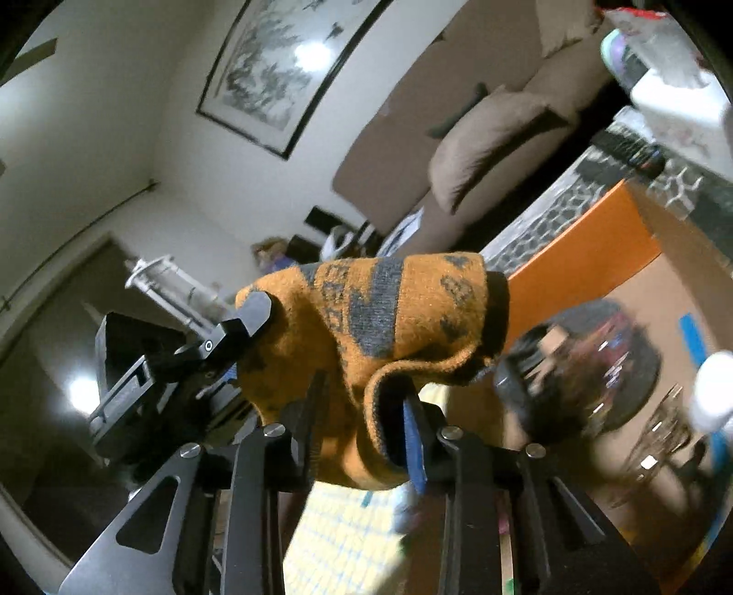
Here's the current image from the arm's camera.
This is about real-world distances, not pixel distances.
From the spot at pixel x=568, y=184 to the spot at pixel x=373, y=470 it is 500 mm.
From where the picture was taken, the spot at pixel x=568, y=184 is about 346 mm away.
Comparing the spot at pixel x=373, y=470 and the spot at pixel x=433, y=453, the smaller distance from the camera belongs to the spot at pixel x=433, y=453.
